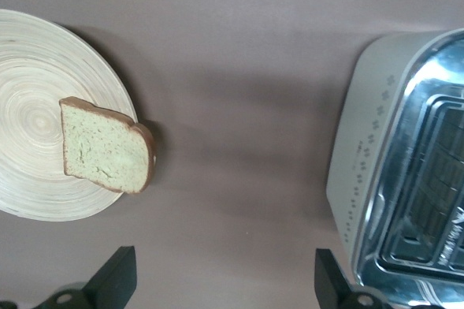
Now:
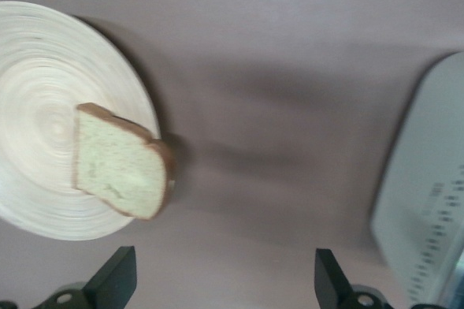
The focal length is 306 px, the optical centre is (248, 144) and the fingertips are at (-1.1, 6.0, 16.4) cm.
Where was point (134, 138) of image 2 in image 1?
[116, 123]
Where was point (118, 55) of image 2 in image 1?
[92, 51]
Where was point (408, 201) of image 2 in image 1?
[345, 162]
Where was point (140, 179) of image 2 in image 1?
[126, 158]
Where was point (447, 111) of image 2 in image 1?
[368, 82]
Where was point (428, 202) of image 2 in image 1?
[355, 158]
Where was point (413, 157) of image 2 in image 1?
[350, 124]
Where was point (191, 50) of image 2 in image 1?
[160, 44]
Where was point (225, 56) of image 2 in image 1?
[190, 48]
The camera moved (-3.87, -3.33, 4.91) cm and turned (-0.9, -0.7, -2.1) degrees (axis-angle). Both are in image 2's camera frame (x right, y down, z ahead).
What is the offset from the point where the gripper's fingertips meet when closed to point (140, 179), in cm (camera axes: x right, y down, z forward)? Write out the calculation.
Same point in image 1: (126, 158)
Lens distortion: small
Without the rotation = (126, 158) rotated by (0.9, 0.7, 2.1) degrees = (130, 149)
Parallax in y = 149 − 179 = -30 px
Pixels from centre = 149 − 144 = 5 px
Depth = (focal length × move down − pixels from centre × move ahead) / parallax = (306 × (-3.33) − 5 × 4.91) / (-30) = (-1018.98 − 24.55) / (-30) = -1043.53 / (-30) = 34.8 cm
Right of the camera = (x − centre x) × depth / focal length = (140 − 248) × 34.8 / 306 = -12.3 cm
Down from the camera = (y − centre y) × depth / focal length = (179 − 144) × 34.8 / 306 = 4.0 cm
Offset = (right, down, depth) − fingertips = (-12.3, 4.0, 34.8) − (-1.1, 6.0, 16.4) = (-11.2, -2.0, 18.4) cm
Between the fingers? no
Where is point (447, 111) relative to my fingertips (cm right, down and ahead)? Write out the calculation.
Same point in image 1: (368, 82)
Lens distortion: small
Without the rotation = (368, 82) rotated by (0.9, 0.7, 2.1) degrees = (375, 81)
Parallax in x = 375 − 447 = -72 px
Pixels from centre = 375 − 248 = 127 px
Depth = (focal length × move right − pixels from centre × move ahead) / parallax = (306 × (-3.87) − 127 × 4.91) / (-72) = (-1184.22 − 623.57) / (-72) = -1807.79 / (-72) = 25.1 cm
Right of the camera = (x − centre x) × depth / focal length = (447 − 248) × 25.1 / 306 = 16.3 cm
Down from the camera = (y − centre y) × depth / focal length = (111 − 144) × 25.1 / 306 = -2.7 cm
Offset = (right, down, depth) − fingertips = (16.3, -2.7, 25.1) − (-1.1, 6.0, 16.4) = (17.4, -8.7, 8.7) cm
Between the fingers? no
